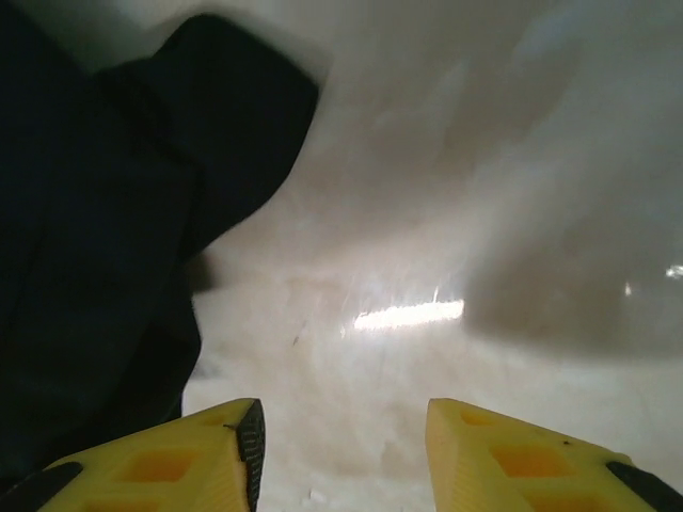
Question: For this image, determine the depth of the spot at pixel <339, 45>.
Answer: 8.2 cm

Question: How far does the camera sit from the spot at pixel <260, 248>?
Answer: 11.7 cm

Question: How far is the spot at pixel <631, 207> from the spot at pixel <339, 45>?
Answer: 6.2 cm

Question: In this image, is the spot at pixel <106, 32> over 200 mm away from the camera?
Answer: no

